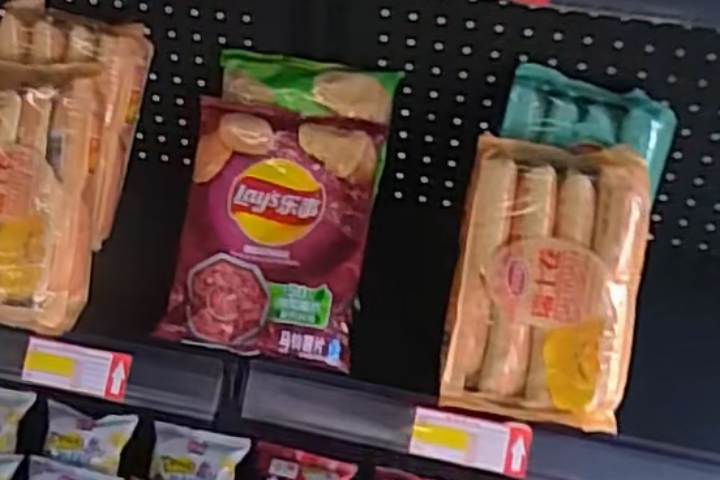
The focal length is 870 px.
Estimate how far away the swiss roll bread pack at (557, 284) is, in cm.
67.7
